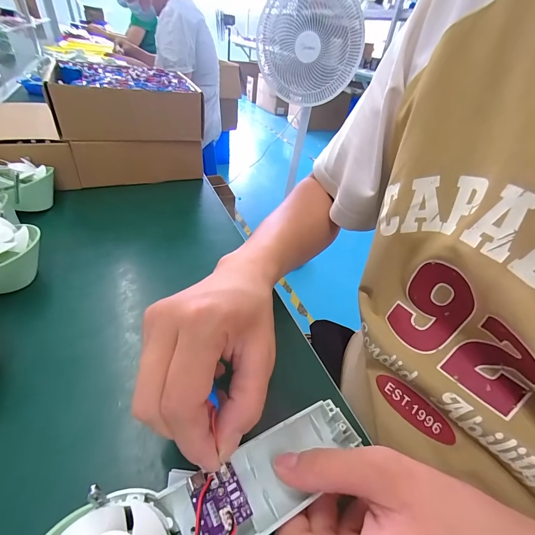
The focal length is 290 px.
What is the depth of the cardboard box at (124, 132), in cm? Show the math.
Opposite edges: (52, 110), (203, 110)
Physical size ≈ 25.5 cm
Apparent size = 203 − 52 = 151 px
Distance from the camera = focal length × physical size / apparent size = 290 × 25.5 / 151 = 49.0 cm
